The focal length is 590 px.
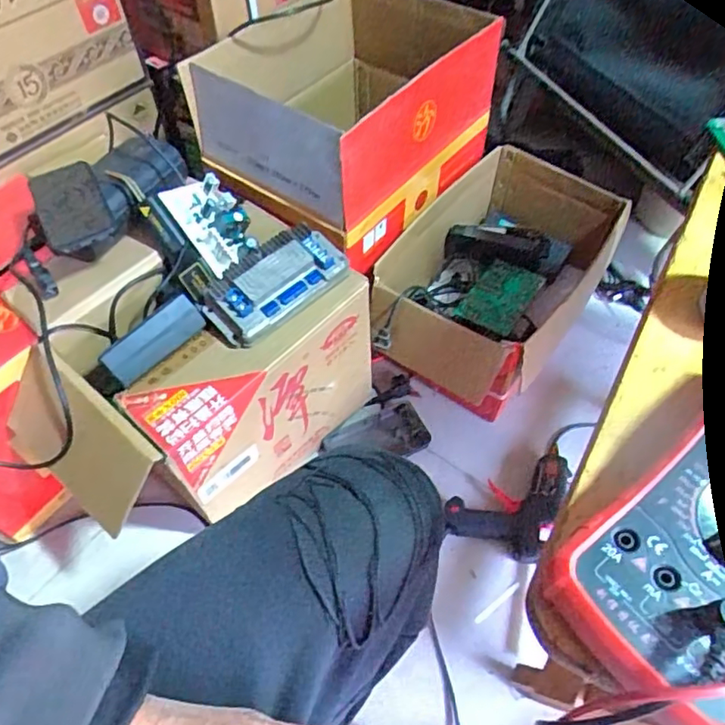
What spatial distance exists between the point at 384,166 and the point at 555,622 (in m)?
0.646

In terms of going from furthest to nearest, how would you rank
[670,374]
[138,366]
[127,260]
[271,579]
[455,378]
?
[455,378] → [127,260] → [138,366] → [271,579] → [670,374]

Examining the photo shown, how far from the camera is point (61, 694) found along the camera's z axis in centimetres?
27.2

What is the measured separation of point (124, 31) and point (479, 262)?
2.187 ft

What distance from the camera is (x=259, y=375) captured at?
65.4cm

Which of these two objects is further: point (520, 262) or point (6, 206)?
point (520, 262)

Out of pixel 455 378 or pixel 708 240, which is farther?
pixel 455 378

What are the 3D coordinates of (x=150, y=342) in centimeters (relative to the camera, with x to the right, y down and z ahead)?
(-24.7, -2.3, 69.2)

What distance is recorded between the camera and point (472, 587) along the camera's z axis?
790mm

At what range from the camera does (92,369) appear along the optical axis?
75.2cm

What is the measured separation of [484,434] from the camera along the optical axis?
1002mm

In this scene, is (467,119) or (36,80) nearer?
(36,80)

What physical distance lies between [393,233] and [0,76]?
0.579 m

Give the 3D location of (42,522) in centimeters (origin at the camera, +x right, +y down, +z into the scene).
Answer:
(-45.7, 22.8, 84.4)

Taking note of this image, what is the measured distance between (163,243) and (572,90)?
0.801 m

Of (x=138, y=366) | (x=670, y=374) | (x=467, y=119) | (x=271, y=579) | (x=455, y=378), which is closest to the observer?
(x=670, y=374)

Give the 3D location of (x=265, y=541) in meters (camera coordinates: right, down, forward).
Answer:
(-0.064, 0.117, 0.387)

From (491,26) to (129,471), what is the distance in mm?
766

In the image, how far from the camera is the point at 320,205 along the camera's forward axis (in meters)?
0.815

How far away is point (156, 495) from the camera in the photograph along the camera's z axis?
0.866m

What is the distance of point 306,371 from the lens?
2.440ft

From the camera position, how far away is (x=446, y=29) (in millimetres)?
884

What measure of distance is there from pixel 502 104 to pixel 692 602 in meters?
1.190
